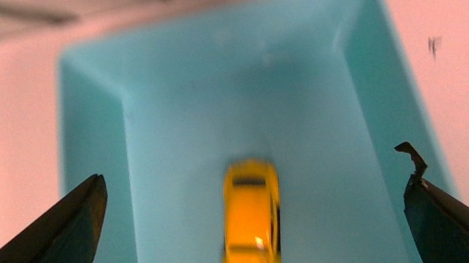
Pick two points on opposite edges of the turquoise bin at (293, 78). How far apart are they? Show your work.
Physical size ≈ 24.8 cm
Opposite edges: (62, 146), (438, 146)
Size in the image = 438 − 62 = 376 px
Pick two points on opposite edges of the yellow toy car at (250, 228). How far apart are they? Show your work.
Physical size ≈ 4.1 cm
Opposite edges: (225, 228), (278, 228)
Size in the image = 278 − 225 = 53 px
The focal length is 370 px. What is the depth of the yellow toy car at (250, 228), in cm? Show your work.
Distance from the camera = focal length × physical size / size in the image = 370 × 4.1 / 53 = 28.6 cm
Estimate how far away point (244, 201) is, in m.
0.289
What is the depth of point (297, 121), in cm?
34.0
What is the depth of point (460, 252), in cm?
7.9
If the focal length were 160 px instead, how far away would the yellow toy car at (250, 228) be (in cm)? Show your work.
Distance from the camera = focal length × physical size / size in the image = 160 × 4.1 / 53 = 12.4 cm
